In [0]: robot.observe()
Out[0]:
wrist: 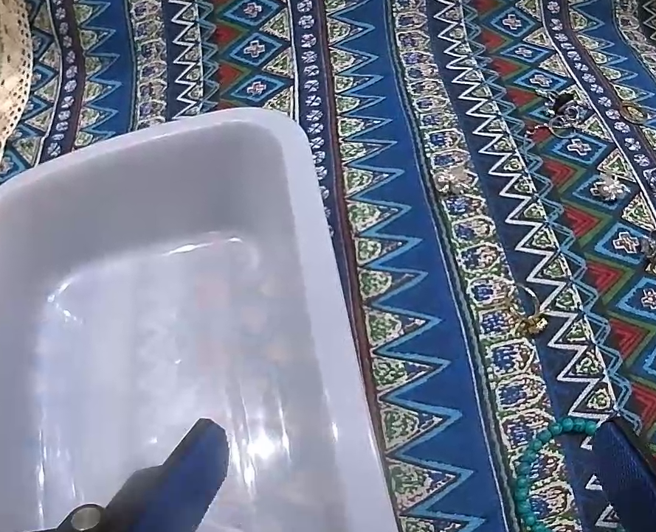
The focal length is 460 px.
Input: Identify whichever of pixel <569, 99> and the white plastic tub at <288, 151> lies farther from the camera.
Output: pixel <569, 99>
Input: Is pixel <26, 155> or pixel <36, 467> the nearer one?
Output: pixel <36, 467>
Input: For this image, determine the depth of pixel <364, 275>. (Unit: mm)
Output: 234
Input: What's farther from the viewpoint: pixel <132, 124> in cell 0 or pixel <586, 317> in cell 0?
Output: pixel <132, 124> in cell 0
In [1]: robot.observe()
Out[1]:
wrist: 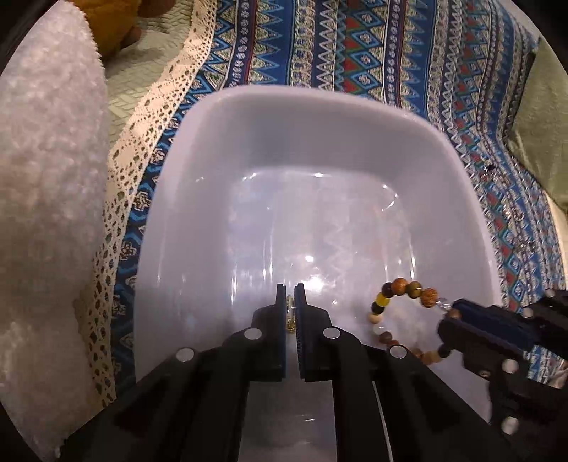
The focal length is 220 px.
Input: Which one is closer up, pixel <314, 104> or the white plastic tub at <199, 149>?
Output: white plastic tub at <199, 149>
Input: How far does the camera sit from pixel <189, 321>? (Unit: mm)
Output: 91
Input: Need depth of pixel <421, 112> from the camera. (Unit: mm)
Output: 233
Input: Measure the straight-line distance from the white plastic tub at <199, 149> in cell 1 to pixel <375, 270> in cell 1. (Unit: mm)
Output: 149
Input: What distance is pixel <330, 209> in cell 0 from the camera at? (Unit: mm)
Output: 260
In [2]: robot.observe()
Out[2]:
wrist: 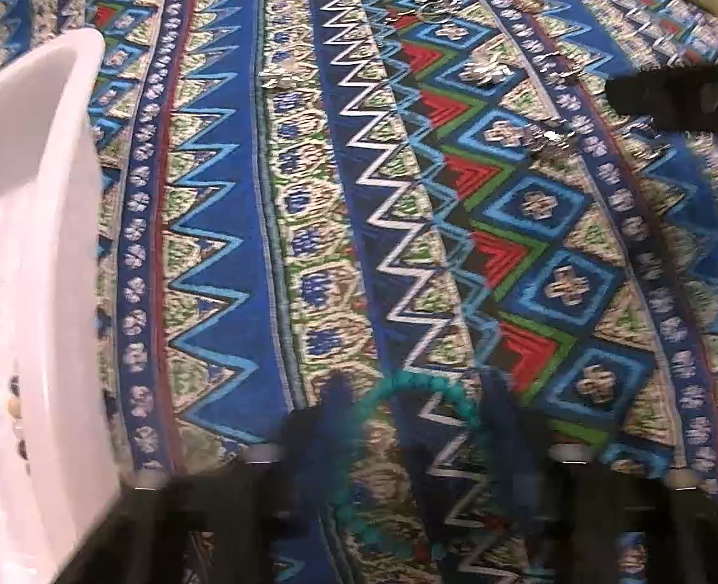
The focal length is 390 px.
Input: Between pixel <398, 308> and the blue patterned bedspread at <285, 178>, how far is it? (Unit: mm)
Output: 68
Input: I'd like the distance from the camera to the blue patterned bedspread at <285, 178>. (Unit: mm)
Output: 146
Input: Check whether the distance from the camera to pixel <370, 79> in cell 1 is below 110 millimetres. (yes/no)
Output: no
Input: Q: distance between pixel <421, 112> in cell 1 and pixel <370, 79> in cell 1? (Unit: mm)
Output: 89
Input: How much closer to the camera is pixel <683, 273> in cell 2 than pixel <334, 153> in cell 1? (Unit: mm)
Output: 57
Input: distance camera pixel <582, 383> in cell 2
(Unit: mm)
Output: 111
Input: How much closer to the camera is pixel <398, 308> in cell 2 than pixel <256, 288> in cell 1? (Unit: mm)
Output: 20
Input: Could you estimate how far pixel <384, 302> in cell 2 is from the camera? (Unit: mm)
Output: 127
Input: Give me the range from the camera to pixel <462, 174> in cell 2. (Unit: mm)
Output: 139
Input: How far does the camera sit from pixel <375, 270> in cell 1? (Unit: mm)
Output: 159
